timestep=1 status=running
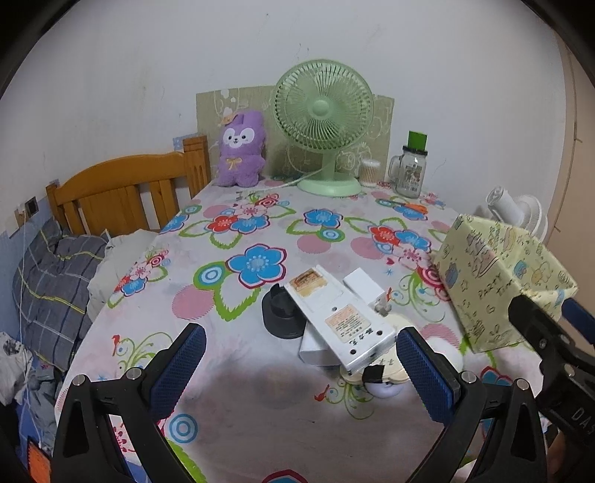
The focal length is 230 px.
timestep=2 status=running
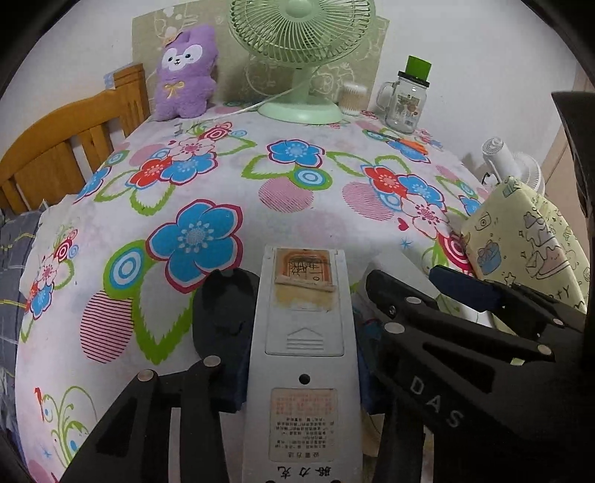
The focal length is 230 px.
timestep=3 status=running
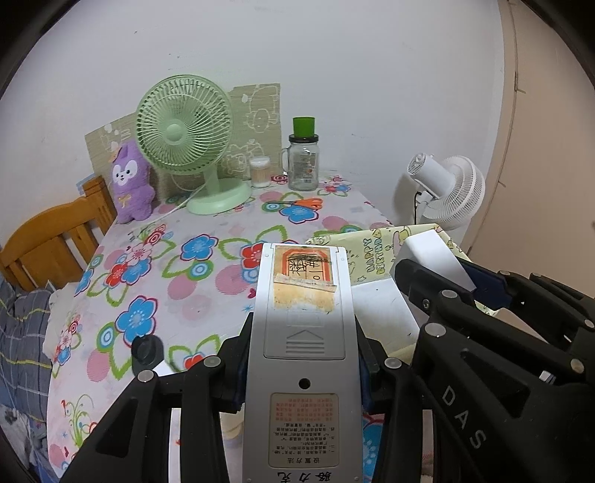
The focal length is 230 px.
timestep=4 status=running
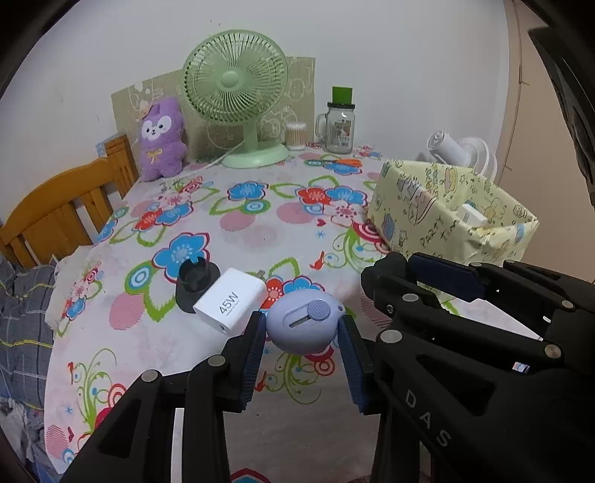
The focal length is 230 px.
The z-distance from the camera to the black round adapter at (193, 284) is 22 cm.
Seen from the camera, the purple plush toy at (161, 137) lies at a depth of 43 cm.
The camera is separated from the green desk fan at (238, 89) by 33 cm.
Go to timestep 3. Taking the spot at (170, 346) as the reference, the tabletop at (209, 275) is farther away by 10 cm.
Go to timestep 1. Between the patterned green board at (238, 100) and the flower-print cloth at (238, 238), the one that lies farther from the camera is the patterned green board.
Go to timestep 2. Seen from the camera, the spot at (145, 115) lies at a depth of 37 cm.
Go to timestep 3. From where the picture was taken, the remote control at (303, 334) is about 9 cm away.
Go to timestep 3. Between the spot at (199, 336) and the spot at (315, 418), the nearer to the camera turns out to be the spot at (315, 418).
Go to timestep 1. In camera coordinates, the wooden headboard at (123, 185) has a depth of 62 cm.
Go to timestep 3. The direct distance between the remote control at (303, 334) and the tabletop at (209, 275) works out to 30 cm.
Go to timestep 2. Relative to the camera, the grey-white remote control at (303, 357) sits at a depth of 8 cm.
